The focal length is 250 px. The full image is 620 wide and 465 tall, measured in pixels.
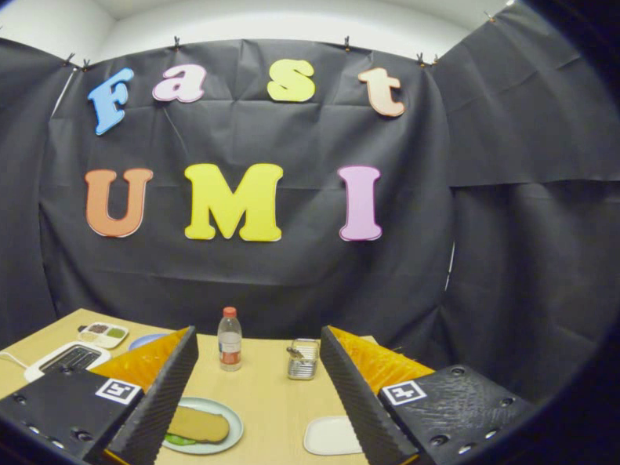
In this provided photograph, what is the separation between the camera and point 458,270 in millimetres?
916

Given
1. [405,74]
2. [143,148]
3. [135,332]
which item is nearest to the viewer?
[135,332]

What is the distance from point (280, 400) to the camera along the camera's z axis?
1.552 ft

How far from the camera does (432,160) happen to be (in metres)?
0.921

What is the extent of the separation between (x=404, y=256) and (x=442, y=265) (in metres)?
0.197

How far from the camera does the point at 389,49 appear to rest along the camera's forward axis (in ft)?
2.837

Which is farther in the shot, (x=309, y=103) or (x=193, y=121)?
(x=309, y=103)

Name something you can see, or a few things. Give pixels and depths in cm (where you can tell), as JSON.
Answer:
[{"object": "opened tin can", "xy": [302, 358], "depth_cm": 56.6}, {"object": "divided dish", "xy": [103, 334], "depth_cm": 54.9}, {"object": "white toaster", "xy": [68, 358]}, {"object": "bare wooden table", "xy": [266, 397], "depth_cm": 48.0}, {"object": "bottle", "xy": [230, 339], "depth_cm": 55.9}, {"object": "pale green plate", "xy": [230, 438]}]

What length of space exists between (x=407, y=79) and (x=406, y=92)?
9.5 centimetres

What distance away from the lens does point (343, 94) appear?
889 millimetres

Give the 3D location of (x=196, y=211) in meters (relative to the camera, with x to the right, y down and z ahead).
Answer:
(-0.415, -0.088, 0.859)

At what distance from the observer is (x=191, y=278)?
2.844 feet

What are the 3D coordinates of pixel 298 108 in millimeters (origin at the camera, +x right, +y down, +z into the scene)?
(-27, -548, 871)

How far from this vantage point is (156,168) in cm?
80.5

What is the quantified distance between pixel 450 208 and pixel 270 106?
0.867m

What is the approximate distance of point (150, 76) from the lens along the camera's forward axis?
0.729 metres

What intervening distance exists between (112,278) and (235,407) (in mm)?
776

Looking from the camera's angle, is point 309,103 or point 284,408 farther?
point 309,103
